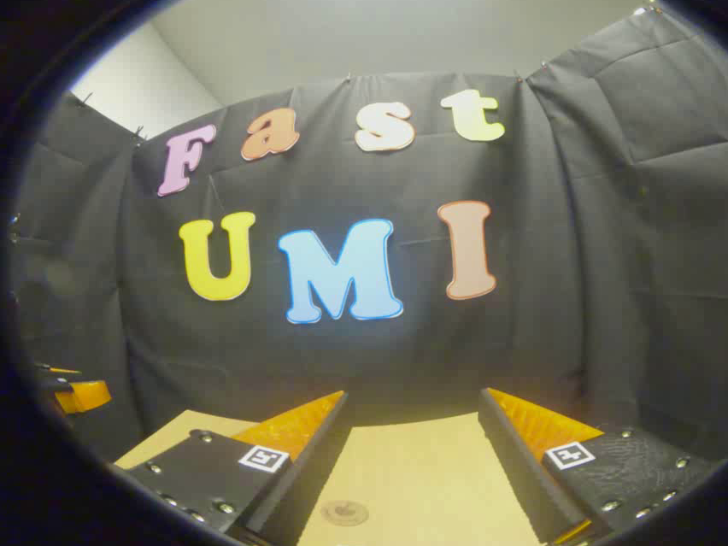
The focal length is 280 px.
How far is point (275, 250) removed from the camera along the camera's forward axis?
34.45 inches

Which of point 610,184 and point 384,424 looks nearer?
point 610,184

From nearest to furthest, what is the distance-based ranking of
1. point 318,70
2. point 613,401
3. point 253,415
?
1. point 613,401
2. point 253,415
3. point 318,70

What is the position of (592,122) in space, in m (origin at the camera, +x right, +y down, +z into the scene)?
(0.743, -0.598, 0.551)

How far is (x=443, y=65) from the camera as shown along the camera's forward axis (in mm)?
996

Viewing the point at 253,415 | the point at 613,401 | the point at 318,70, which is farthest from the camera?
the point at 318,70

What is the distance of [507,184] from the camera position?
85.5cm

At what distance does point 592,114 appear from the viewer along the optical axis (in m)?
0.54

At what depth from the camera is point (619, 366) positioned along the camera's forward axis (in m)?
0.54

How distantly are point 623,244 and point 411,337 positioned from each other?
760 mm

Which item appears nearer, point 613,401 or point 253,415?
point 613,401

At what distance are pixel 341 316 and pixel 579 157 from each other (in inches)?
40.63

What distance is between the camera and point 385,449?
61.5 centimetres

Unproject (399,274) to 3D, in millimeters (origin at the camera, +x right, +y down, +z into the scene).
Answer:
(107, 6, 828)

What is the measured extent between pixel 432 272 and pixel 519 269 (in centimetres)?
31.8

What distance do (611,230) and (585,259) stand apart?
0.15 meters

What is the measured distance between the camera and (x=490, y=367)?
2.687 feet

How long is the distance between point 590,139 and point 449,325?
35.49 inches

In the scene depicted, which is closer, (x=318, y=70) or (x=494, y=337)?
(x=494, y=337)

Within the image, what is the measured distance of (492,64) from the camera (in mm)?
963

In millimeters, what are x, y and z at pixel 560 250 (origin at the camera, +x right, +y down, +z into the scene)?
(655, -85, 751)

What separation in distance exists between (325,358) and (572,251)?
3.026 ft

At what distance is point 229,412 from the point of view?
2.792 feet
